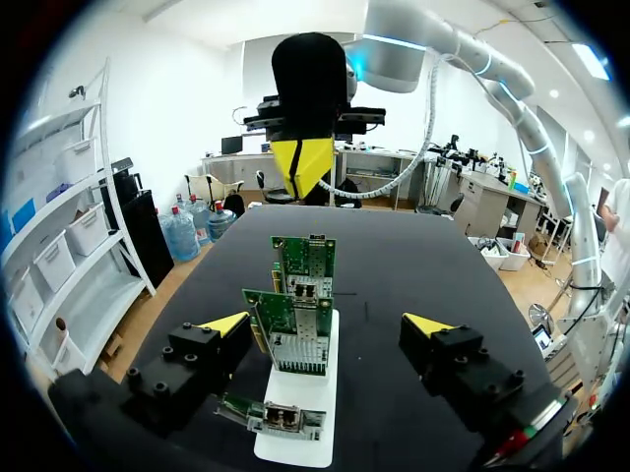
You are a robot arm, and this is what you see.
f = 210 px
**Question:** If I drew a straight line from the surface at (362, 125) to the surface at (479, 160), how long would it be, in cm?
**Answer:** 215.3 centimeters

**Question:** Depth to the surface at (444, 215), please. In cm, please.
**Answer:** 63.4 centimeters

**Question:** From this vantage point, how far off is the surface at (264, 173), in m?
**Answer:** 2.944 meters

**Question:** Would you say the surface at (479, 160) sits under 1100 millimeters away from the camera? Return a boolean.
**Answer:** false

